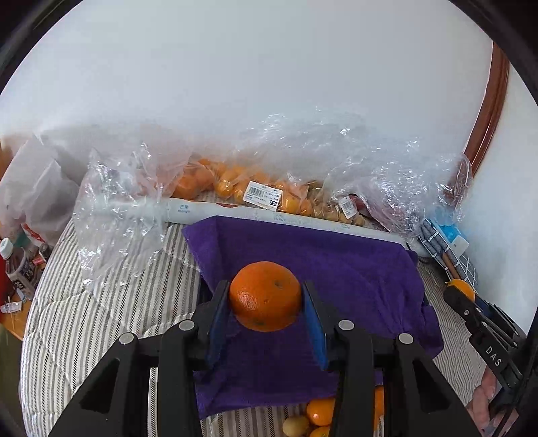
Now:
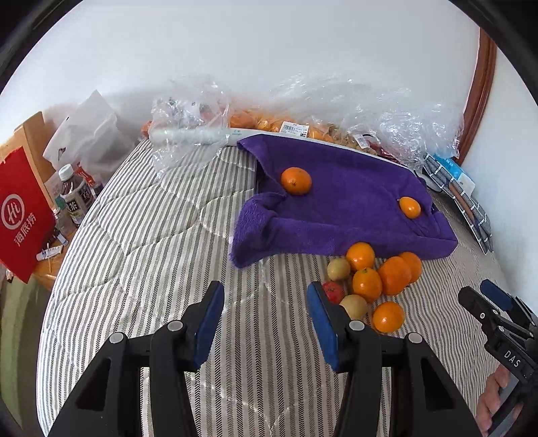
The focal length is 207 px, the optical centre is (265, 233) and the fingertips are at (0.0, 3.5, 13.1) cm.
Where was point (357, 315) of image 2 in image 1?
out of view
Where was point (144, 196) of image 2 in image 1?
[78, 306]
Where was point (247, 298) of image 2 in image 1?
out of view
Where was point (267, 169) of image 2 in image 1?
[213, 281]
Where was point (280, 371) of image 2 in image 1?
out of view
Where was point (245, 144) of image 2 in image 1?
[189, 240]
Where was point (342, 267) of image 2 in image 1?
[300, 424]
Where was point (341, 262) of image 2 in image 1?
[299, 419]
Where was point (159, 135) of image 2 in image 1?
[84, 221]
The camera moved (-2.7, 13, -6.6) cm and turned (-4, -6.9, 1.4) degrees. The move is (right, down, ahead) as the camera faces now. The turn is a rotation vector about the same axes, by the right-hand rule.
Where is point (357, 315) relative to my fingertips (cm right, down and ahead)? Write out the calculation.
Same point in image 1: out of view, so can't triangulate
Estimated depth ~ 16.0 cm
Right of the camera ~ 8.1 cm
Down from the camera ~ 7.3 cm
From the fingertips = (right, down, depth) - fingertips = (8.1, 7.3, 16.0) - (0.0, 3.5, 13.1) = (8.1, 3.8, 2.9) cm
Between the fingers? no
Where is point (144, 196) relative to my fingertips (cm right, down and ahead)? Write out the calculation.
Same point in image 1: (78, 306)
Lens distortion: too large to triangulate
Estimated depth ~ 24.6 cm
Right of the camera ~ -16.6 cm
Down from the camera ~ -5.1 cm
From the fingertips = (right, down, depth) - fingertips = (-16.6, -5.1, 24.6) - (0.0, 3.5, 13.1) = (-16.6, -8.6, 11.5) cm
Between the fingers? no
